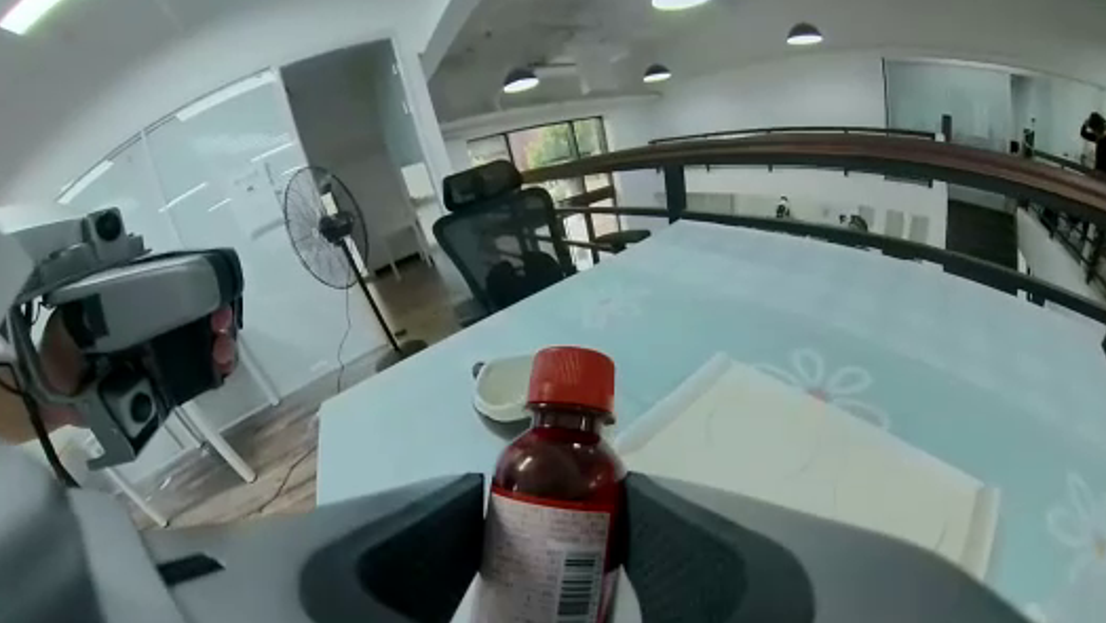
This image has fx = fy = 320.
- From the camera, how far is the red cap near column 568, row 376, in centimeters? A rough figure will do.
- Roughly 10 cm
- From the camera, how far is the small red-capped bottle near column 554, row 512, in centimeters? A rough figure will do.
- Roughly 8 cm
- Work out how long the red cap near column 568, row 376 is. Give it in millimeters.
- Roughly 25 mm
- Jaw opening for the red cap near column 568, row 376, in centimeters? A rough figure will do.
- Roughly 2 cm
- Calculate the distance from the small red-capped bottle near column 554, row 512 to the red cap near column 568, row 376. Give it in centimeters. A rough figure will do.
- Roughly 4 cm
